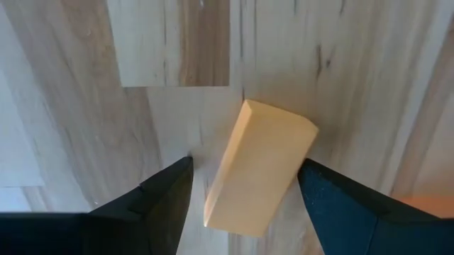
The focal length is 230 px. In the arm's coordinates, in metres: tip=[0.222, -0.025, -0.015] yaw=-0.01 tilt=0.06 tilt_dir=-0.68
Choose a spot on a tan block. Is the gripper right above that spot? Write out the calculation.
Tan block: pixel (260, 168)
Spot straight below the gripper: (250, 169)
Gap right in the picture ≈ 0.004 m
Gap up in the picture ≈ 0.007 m
Picture right, in the arm's axes = (cos(yaw), sin(yaw)) = (cos(-0.01), sin(-0.01)) = (1.000, -0.010)
Picture up, in the arm's axes = (-sin(yaw), cos(yaw)) = (0.010, 1.000)
Move = gap right · picture right + gap up · picture up = 0.004 · (1.000, -0.010) + 0.007 · (0.010, 1.000) = (0.004, 0.007) m
New position = tip + move = (0.222, -0.025) + (0.004, 0.007) = (0.226, -0.018) m
Length of the move = √(0.004² + 0.007²) = 0.008 m
Lined up (within 0.02 m)? 0.008 < 0.02, so yes
